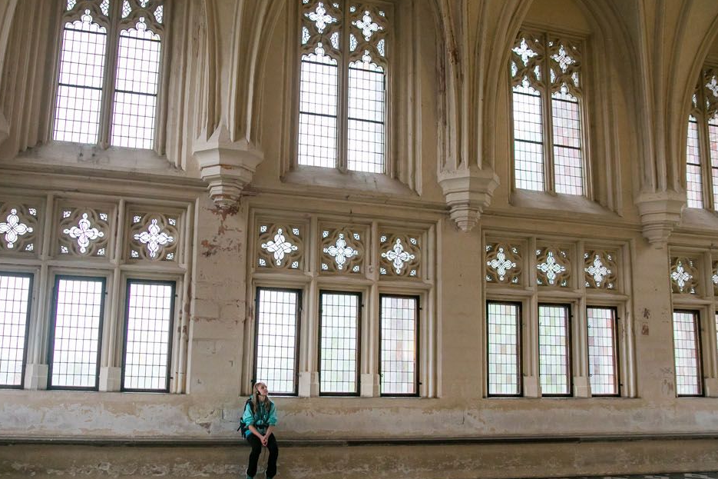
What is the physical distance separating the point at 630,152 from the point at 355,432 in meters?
6.89

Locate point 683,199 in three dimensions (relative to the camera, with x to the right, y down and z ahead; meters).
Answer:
(5.34, -0.66, 12.17)

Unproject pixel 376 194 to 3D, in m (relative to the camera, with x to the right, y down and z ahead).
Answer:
(0.26, -0.68, 10.66)

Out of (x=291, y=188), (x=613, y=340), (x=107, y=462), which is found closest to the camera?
(x=107, y=462)

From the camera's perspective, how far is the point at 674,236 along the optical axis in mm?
12711

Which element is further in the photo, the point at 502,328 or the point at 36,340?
the point at 502,328

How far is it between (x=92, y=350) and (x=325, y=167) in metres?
4.35

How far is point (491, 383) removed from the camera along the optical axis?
11133 mm

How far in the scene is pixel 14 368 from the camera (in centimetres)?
887

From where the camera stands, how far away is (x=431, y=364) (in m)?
10.6

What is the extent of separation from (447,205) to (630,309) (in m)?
3.70

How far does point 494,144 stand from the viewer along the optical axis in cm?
1141

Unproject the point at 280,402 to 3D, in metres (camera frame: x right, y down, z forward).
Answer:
(-1.09, 2.25, 9.72)

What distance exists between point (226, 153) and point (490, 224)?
14.5 feet

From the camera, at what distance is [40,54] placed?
970cm

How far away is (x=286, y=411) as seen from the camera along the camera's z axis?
9743 mm

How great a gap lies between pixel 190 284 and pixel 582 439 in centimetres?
632

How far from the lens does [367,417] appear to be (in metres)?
10.1

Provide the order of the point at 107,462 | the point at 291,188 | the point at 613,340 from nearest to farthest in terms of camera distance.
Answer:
the point at 107,462, the point at 291,188, the point at 613,340

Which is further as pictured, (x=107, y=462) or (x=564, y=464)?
(x=564, y=464)

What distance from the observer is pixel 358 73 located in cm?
1145

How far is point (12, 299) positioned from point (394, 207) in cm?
555

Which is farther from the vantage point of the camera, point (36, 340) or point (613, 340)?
point (613, 340)
